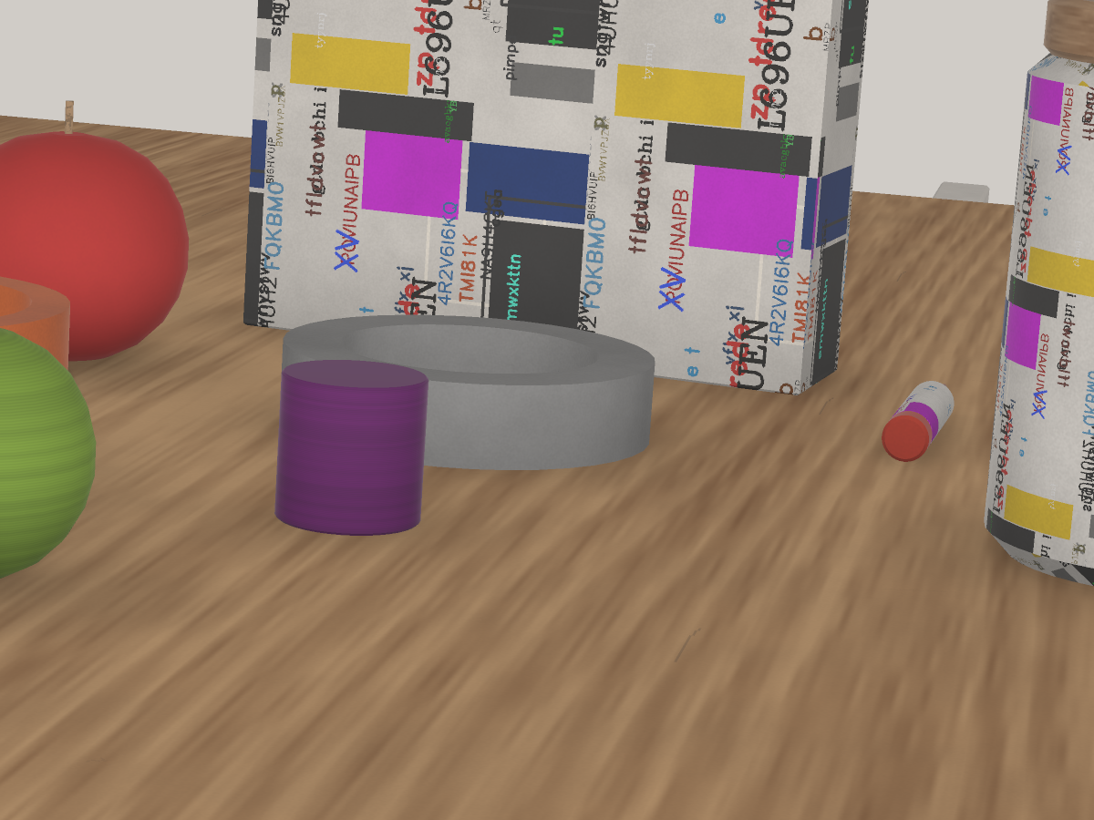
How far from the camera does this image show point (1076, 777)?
60.0 cm

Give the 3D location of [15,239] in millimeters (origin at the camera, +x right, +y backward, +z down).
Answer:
(-160, -911, -51)

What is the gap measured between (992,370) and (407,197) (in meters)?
0.211

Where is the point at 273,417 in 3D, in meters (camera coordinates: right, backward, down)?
(-0.080, -0.888, 0.002)

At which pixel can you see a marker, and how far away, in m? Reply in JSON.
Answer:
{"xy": [917, 421], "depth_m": 0.881}

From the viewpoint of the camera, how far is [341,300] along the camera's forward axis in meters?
1.021

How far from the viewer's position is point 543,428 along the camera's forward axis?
840 millimetres

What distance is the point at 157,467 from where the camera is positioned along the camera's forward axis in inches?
32.04

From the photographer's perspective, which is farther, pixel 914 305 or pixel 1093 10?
pixel 914 305

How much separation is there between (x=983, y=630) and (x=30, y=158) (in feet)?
1.183

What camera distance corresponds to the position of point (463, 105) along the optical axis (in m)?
0.995

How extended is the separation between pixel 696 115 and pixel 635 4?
4.1cm

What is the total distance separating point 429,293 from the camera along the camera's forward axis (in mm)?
1010

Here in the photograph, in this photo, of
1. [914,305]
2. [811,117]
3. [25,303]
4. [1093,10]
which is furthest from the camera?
[914,305]

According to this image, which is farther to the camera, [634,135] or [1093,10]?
[634,135]

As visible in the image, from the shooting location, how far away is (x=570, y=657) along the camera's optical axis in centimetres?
66.0

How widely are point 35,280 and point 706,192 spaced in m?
0.216

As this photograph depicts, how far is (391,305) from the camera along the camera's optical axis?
1015 millimetres
